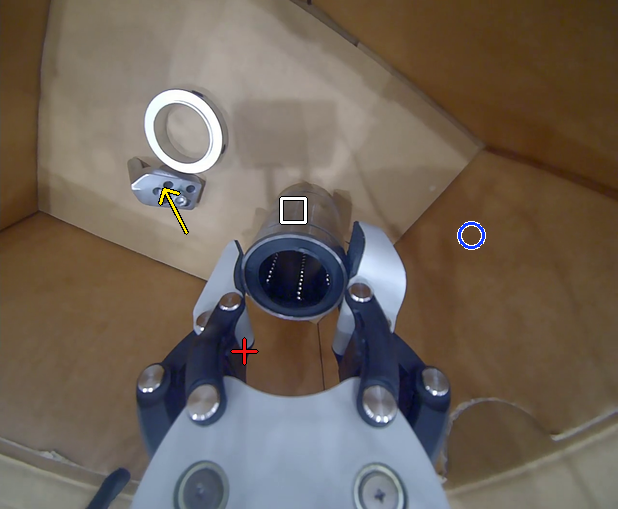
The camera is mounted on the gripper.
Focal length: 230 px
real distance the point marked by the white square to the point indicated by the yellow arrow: 100 mm.
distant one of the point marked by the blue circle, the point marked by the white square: The point marked by the blue circle.
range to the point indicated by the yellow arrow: 156 mm.
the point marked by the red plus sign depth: 91 mm.
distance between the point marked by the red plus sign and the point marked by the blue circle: 147 mm.
